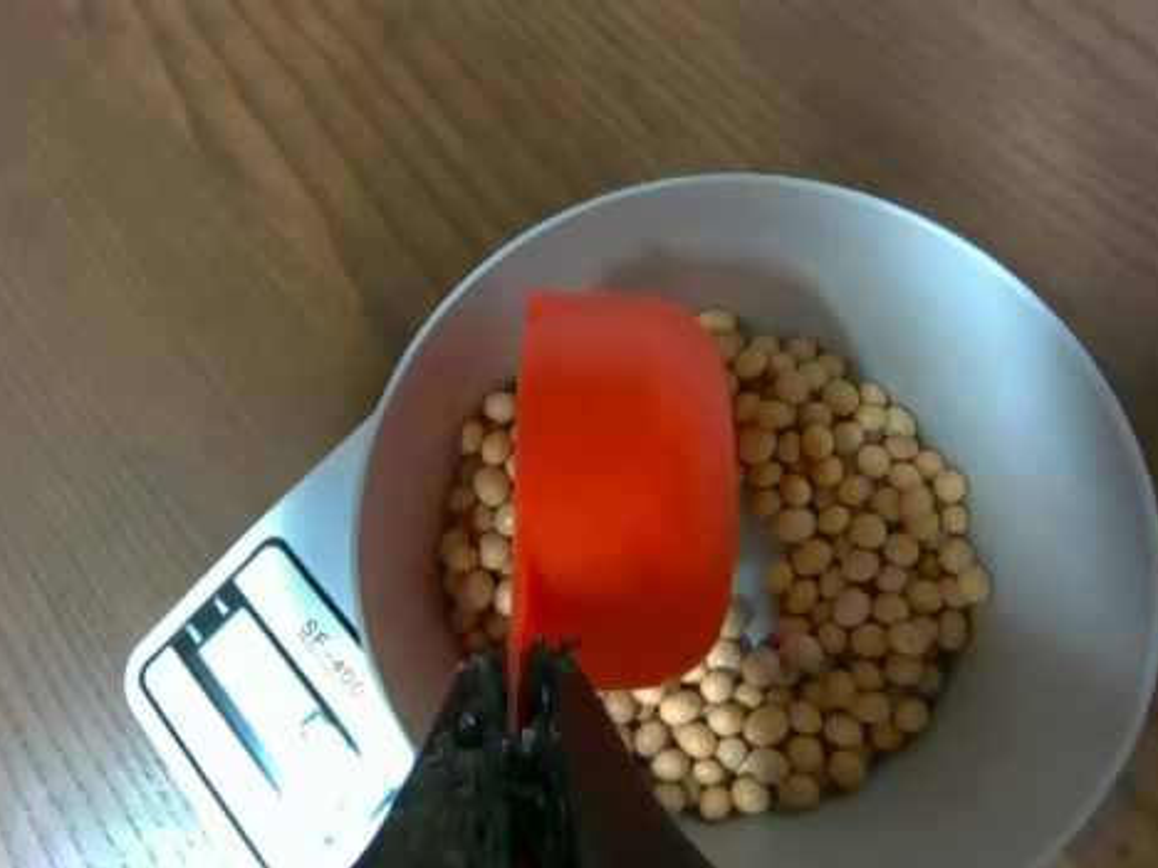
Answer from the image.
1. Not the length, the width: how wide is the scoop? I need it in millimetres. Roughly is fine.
30
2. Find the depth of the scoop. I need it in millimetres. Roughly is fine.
103
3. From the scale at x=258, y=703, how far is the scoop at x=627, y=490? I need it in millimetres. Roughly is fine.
134
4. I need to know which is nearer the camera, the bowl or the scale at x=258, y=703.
bowl
